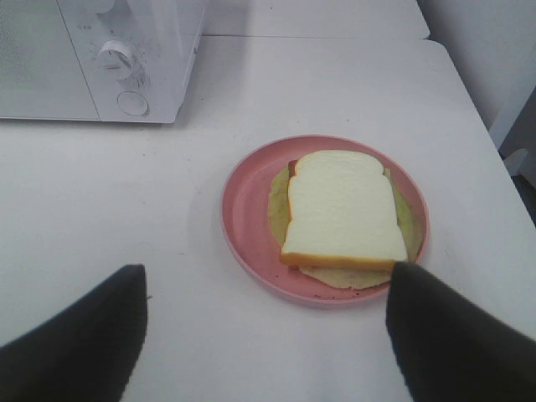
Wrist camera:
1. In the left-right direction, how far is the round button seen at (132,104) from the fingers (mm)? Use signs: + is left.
+153
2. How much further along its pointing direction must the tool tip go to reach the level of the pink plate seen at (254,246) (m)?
0.267
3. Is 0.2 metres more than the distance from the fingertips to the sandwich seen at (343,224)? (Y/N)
N
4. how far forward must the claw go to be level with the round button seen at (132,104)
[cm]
40.5
